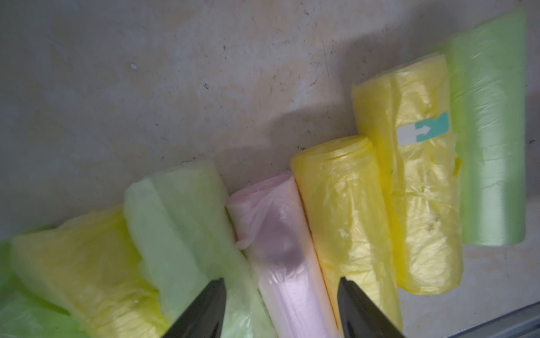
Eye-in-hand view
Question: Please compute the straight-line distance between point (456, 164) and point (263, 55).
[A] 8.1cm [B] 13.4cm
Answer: [B] 13.4cm

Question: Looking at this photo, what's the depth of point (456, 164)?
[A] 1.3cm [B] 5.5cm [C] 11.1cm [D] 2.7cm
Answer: [C] 11.1cm

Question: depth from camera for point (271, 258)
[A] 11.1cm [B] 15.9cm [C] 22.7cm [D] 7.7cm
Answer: [A] 11.1cm

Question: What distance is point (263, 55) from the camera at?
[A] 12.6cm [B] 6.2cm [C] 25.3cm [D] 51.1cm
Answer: [A] 12.6cm

